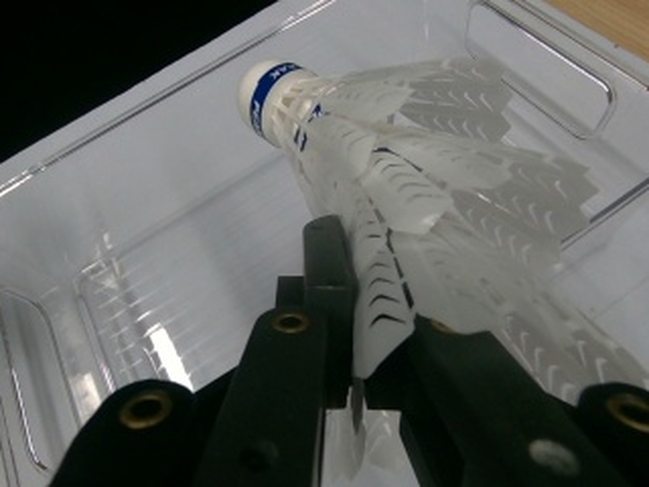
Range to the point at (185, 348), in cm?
22.6 cm.
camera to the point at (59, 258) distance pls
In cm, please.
Looks like 26.5 cm.
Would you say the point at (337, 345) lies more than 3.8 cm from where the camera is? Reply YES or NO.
YES
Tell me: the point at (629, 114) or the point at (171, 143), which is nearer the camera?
The point at (629, 114) is closer.
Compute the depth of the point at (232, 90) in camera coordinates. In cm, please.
30.6 cm from the camera.
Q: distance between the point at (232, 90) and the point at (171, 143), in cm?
roughly 5.7 cm
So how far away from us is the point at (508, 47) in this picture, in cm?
It's roughly 28.2 cm from the lens.
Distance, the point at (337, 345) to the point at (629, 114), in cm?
25.1 cm or so.
